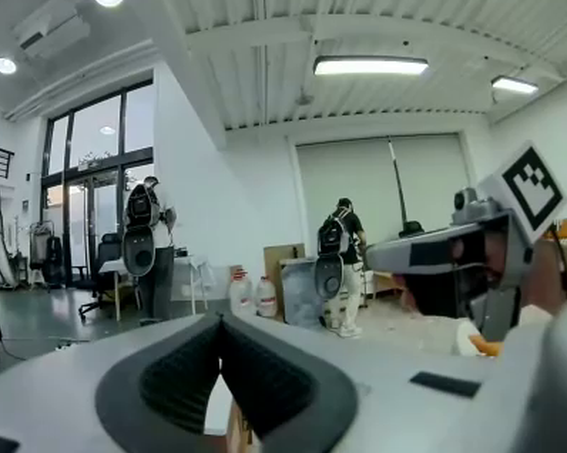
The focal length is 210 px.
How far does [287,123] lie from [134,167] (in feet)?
10.018

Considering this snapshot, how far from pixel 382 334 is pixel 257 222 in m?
2.241

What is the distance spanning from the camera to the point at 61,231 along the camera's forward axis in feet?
10.240

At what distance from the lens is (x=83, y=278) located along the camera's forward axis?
6.983ft

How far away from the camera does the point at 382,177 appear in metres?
3.802

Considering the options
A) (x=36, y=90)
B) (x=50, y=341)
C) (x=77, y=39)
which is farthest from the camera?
(x=36, y=90)

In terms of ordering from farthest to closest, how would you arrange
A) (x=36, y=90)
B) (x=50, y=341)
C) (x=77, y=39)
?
(x=36, y=90)
(x=77, y=39)
(x=50, y=341)

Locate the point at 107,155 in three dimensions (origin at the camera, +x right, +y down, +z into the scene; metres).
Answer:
(-3.637, -1.493, 3.383)

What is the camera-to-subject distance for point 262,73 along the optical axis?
2052mm

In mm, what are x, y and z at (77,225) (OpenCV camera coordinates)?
(-4309, 78, 3240)

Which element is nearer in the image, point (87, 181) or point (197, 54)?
point (197, 54)

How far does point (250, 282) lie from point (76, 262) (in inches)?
154.60

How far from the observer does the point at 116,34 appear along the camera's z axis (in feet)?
8.495

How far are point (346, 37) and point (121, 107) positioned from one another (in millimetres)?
4557

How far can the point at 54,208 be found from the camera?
3.132 metres

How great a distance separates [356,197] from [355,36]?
8.003ft

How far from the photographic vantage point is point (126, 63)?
299.0 centimetres

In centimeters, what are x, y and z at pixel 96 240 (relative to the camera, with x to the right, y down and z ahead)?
(-374.7, 36.5, 331.4)

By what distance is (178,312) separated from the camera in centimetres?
254.8

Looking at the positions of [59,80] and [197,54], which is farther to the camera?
[59,80]

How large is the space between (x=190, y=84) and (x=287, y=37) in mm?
973

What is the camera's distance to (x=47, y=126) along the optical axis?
3.064 m

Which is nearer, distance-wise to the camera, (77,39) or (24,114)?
(77,39)
